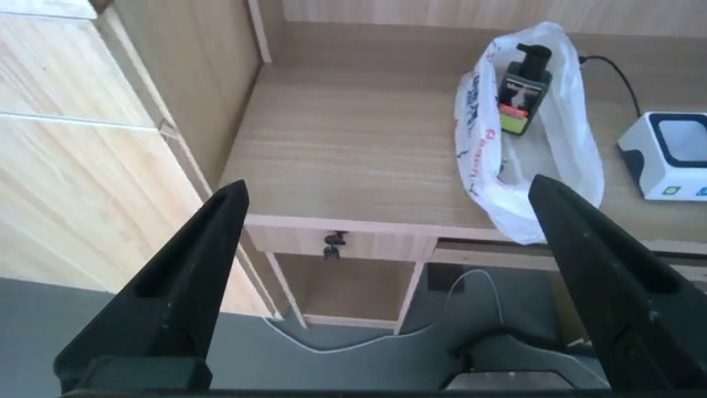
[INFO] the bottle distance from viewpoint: 506 mm.
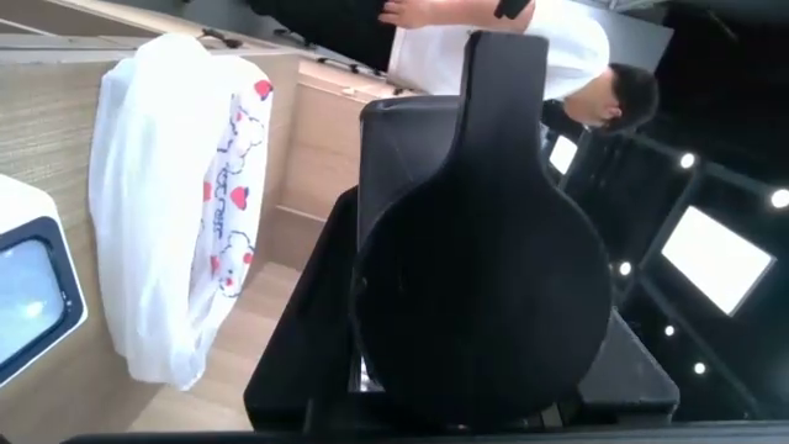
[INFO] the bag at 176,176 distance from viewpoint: 352 mm.
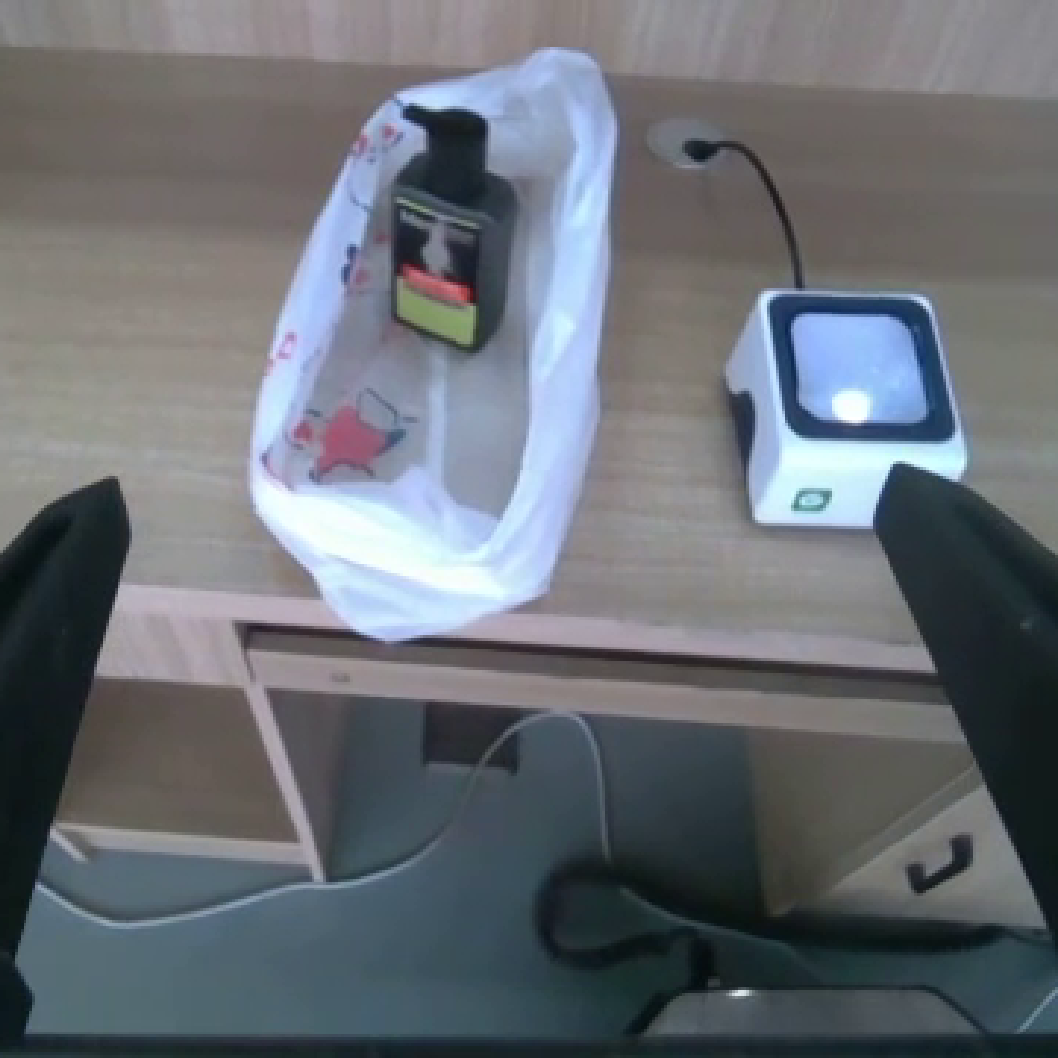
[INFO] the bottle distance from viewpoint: 499 mm.
